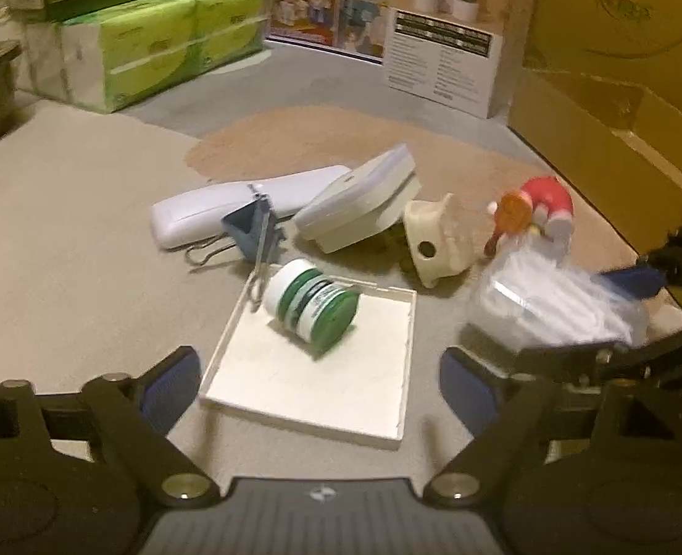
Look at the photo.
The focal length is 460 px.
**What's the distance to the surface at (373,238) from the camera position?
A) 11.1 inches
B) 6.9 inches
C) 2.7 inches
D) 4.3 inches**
A

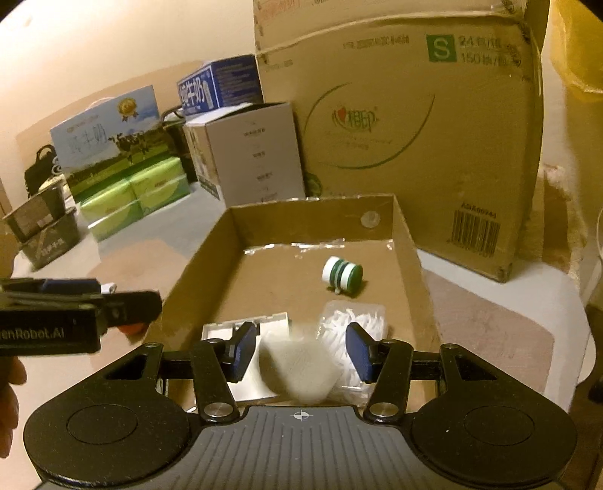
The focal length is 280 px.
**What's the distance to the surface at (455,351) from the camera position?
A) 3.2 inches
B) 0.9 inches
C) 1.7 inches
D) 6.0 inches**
A

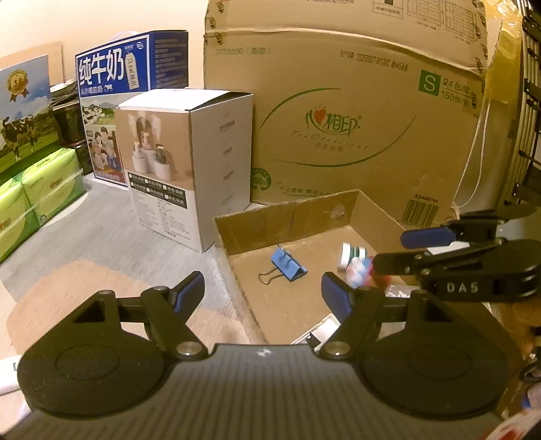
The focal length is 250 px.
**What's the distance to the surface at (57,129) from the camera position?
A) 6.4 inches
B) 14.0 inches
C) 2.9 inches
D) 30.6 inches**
B

